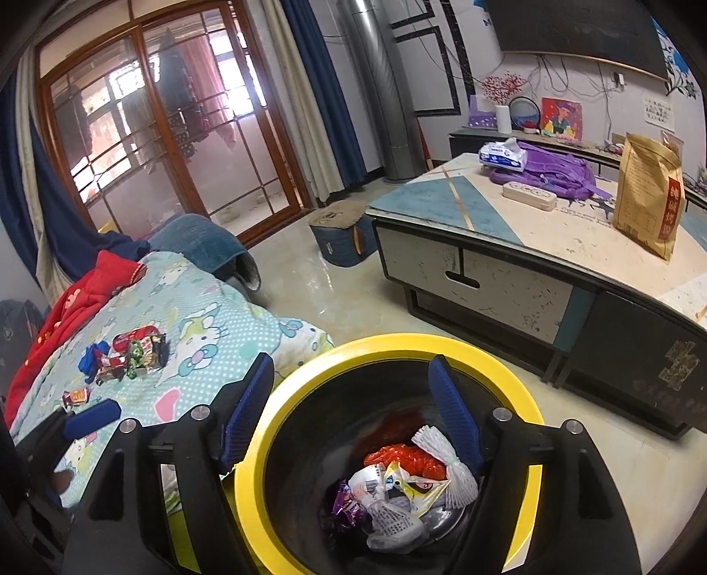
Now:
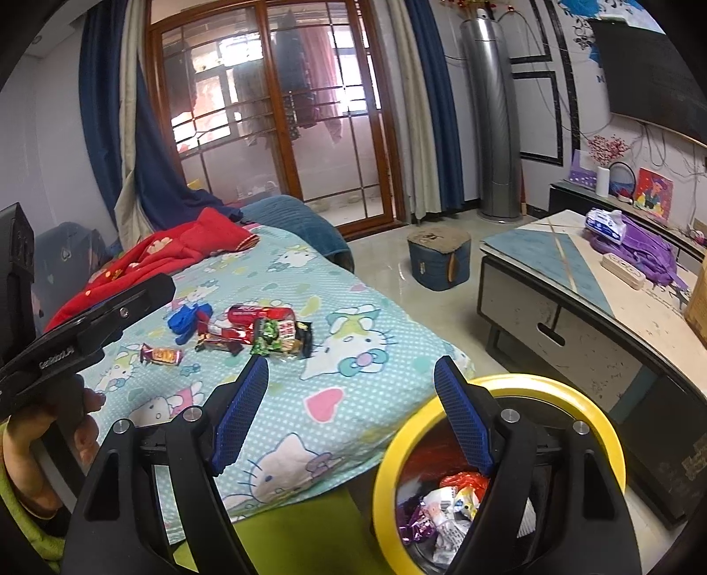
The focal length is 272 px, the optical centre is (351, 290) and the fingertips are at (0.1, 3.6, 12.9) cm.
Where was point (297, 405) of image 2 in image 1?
[149, 411]
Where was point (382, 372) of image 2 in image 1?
[210, 366]
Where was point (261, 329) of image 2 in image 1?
[131, 351]
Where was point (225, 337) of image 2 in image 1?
[112, 366]
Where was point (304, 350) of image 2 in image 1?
[160, 361]
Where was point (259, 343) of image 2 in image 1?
[132, 364]
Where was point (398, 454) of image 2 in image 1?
[253, 446]
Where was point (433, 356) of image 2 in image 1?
[261, 339]
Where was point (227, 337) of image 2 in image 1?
[114, 366]
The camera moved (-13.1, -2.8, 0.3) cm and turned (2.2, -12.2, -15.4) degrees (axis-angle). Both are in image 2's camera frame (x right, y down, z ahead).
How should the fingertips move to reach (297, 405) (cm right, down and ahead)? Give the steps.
In image 1: (149, 411)
Lens distortion: too large to triangulate
Estimated depth ≈ 22.6 cm
Right of the camera ≈ -4.9 cm
Down from the camera ≈ 10.3 cm
From the fingertips = (right, down, depth) - fingertips = (-4.9, 10.3, 22.6) - (0.1, 3.6, 12.9) = (-5.0, 6.7, 9.7) cm
Between the fingers? no
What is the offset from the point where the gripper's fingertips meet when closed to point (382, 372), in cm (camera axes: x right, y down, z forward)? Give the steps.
In image 1: (210, 366)
Lens distortion: too large to triangulate
Estimated depth ≈ 25.0 cm
Right of the camera ≈ 2.9 cm
Down from the camera ≈ 7.8 cm
From the fingertips = (right, down, depth) - fingertips = (2.9, 7.8, 25.0) - (0.1, 3.6, 12.9) = (2.8, 4.2, 12.1) cm
Between the fingers? no
